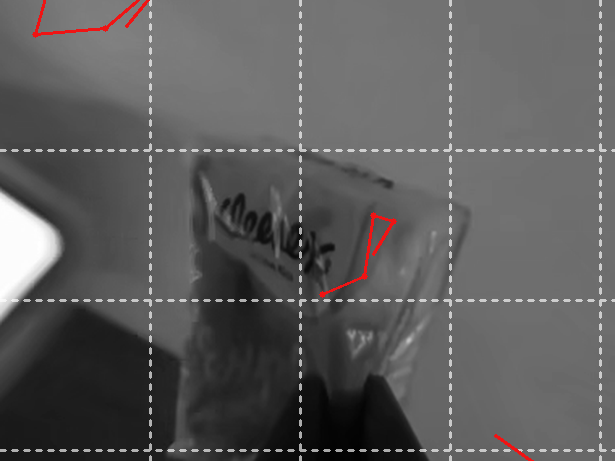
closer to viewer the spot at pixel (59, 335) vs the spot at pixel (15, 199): the spot at pixel (15, 199)
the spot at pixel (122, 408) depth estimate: 26 cm
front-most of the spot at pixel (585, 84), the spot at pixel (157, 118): the spot at pixel (585, 84)
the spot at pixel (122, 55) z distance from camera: 20 cm
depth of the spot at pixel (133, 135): 22 cm
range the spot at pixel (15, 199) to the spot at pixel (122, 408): 12 cm
